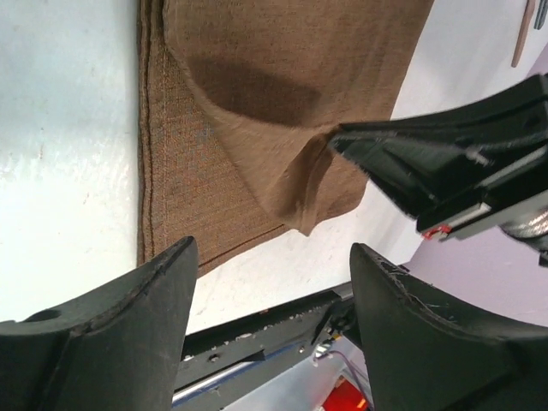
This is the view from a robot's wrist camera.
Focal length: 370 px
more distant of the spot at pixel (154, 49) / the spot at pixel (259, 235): the spot at pixel (259, 235)
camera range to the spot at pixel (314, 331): 54.5 centimeters
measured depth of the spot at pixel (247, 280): 32.3 centimeters
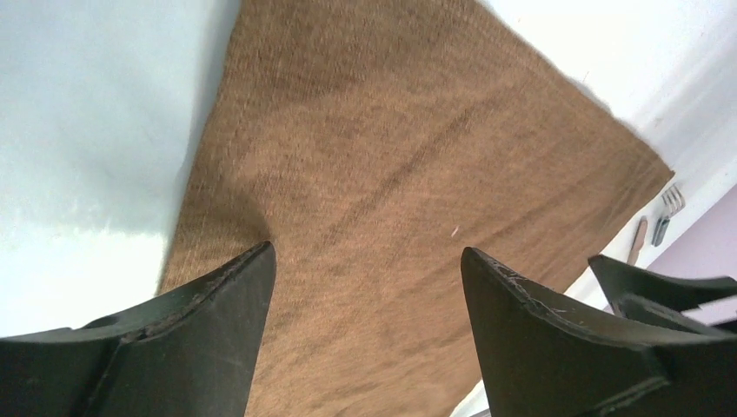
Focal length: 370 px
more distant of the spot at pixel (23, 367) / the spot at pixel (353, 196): the spot at pixel (353, 196)
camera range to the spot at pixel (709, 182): 55.0 centimeters
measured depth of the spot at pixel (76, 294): 12.3 centimeters
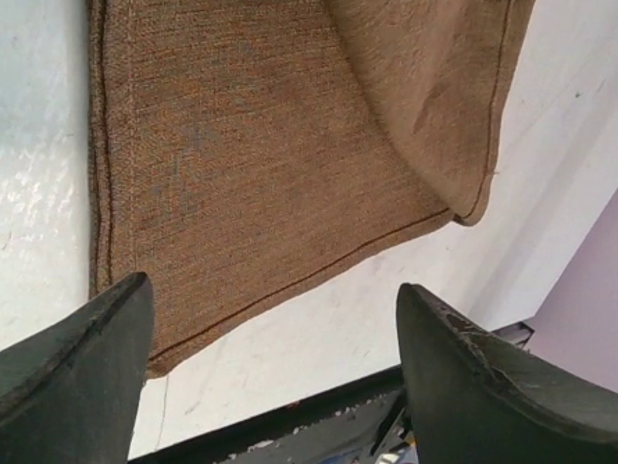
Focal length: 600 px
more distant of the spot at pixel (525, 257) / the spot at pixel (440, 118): the spot at pixel (525, 257)
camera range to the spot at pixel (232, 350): 29.1 centimeters
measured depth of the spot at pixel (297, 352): 34.7 centimeters
